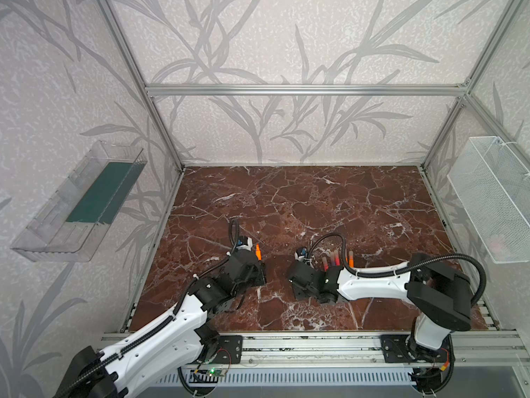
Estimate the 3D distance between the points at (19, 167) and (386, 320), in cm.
101.2
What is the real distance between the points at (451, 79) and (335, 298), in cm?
89.2
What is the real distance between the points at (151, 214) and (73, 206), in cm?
37.8
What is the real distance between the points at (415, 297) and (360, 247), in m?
0.52
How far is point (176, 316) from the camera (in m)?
0.51
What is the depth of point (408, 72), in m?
0.94
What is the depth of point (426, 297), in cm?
44.3
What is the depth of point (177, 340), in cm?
60.2
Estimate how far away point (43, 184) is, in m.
0.59
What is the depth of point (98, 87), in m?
0.77
